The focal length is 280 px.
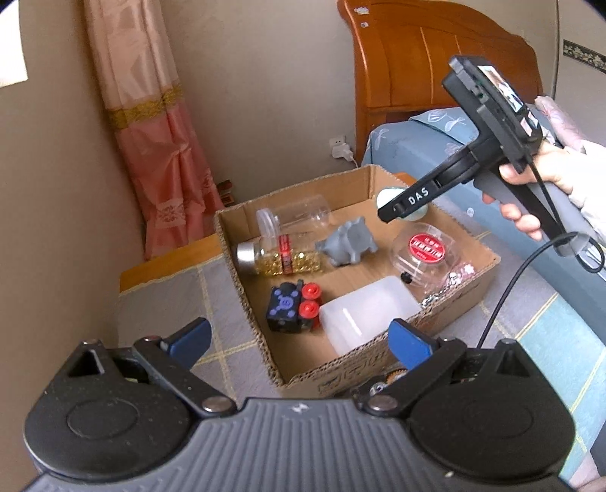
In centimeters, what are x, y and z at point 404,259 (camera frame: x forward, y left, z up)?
(28.6, -11.1, -0.6)

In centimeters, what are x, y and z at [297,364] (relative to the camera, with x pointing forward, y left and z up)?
(25.1, 0.2, -10.4)

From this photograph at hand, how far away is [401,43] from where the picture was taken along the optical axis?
86.6 centimetres

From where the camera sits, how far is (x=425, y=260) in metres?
0.278

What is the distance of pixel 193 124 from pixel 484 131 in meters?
1.036

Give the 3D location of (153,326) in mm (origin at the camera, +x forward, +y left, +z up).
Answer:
(306, 180, -90)

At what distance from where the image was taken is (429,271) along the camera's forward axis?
0.271 metres

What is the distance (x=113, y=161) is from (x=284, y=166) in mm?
762

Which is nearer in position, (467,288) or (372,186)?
(467,288)

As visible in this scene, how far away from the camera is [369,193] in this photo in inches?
17.26

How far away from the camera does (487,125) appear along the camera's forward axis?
0.151m

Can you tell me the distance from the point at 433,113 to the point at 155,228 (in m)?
1.107

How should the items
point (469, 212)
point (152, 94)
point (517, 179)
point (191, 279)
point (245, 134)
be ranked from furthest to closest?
point (245, 134) > point (469, 212) > point (152, 94) > point (191, 279) > point (517, 179)

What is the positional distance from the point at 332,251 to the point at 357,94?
3.161ft

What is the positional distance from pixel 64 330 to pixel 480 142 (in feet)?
1.536

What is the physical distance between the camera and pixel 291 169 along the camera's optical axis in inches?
48.98

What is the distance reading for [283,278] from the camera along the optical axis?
0.333 metres

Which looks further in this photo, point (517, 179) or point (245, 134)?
point (245, 134)

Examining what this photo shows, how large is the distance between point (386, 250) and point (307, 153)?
0.991 metres

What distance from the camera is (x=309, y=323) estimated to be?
0.853 feet

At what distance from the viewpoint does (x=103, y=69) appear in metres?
0.451

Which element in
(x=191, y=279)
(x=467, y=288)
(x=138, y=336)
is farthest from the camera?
(x=191, y=279)

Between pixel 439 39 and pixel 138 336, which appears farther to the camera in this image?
pixel 439 39
